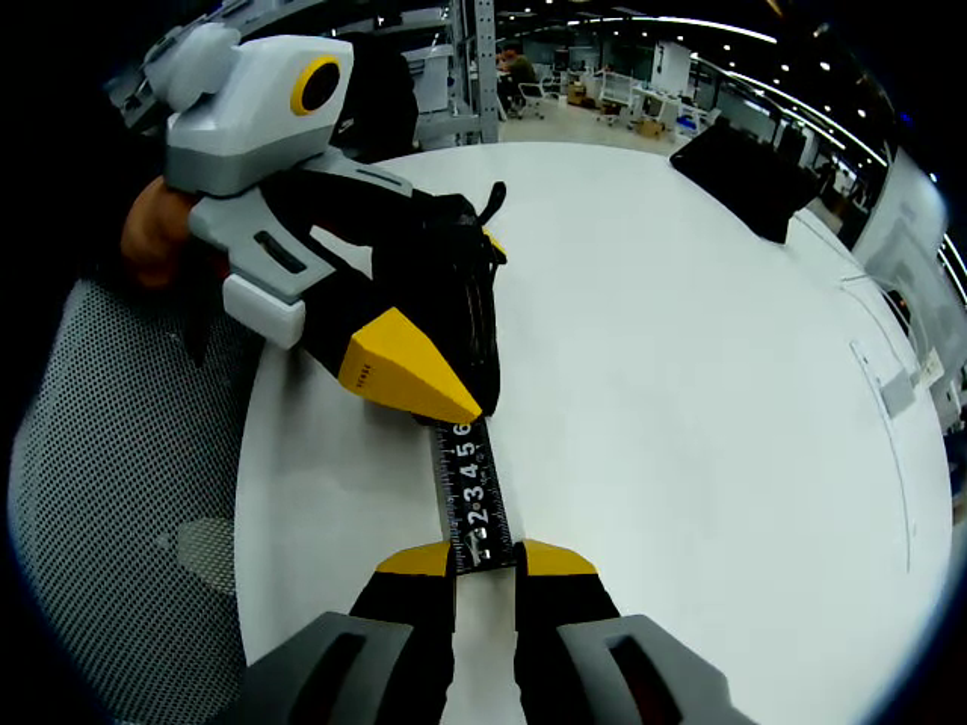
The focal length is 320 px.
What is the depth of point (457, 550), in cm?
10.4
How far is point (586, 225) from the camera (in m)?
0.240
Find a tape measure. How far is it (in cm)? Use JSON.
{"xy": [464, 468], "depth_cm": 12.7}
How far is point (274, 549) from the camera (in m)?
0.120
